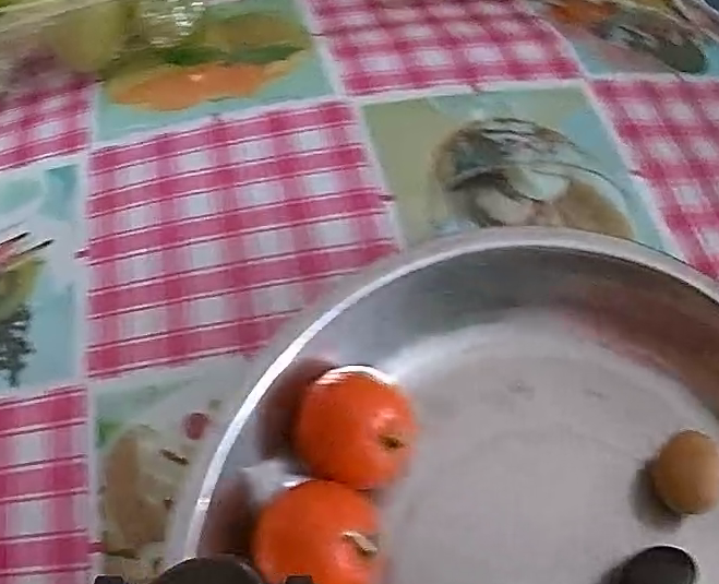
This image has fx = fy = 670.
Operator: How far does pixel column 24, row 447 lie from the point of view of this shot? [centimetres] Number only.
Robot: 21.6
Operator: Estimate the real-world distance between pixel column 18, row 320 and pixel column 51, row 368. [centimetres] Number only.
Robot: 3.2
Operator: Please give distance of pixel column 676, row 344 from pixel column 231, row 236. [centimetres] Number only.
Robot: 17.8
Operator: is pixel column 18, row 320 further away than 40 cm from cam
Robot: no
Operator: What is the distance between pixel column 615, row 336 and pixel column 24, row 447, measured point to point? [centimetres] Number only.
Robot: 22.1
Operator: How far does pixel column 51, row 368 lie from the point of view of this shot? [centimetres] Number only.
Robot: 23.5
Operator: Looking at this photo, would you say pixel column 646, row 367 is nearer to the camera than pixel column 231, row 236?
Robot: yes
